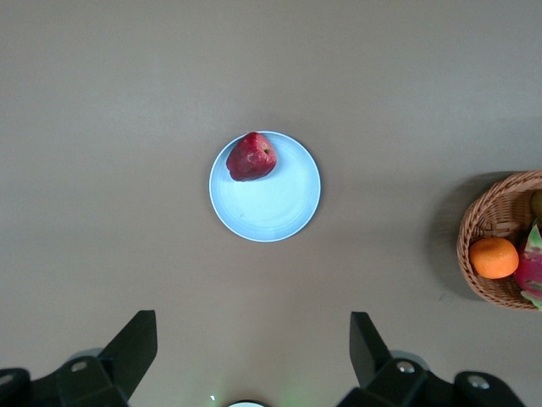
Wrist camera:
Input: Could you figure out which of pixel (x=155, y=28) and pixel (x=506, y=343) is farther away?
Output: pixel (x=506, y=343)
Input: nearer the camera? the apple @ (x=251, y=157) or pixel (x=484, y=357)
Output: the apple @ (x=251, y=157)
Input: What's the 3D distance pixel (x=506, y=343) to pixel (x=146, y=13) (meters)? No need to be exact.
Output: 0.91 metres
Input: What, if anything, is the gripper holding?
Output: The gripper isn't holding anything.
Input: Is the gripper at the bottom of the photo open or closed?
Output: Open
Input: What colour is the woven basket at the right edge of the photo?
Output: Brown
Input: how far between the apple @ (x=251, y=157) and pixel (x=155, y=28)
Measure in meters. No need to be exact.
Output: 0.29 metres
